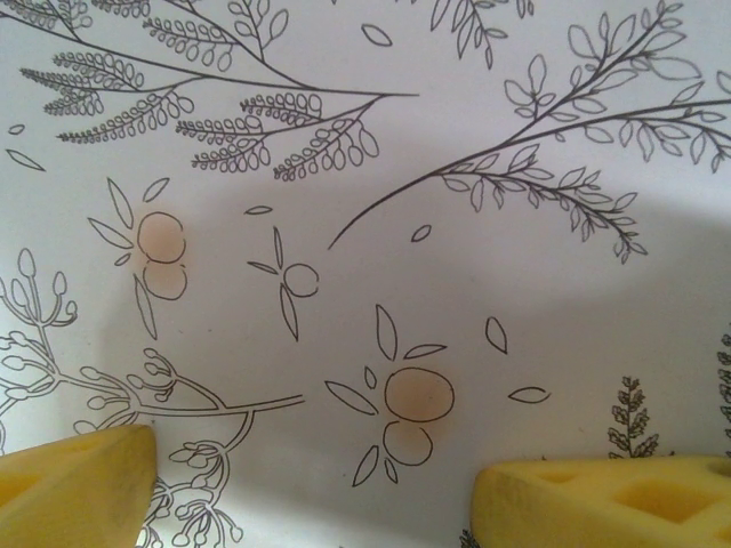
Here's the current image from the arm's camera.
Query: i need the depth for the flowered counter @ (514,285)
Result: 3.0 inches
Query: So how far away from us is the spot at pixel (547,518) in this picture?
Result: 2.7 inches
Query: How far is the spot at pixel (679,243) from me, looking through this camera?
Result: 2.8 inches
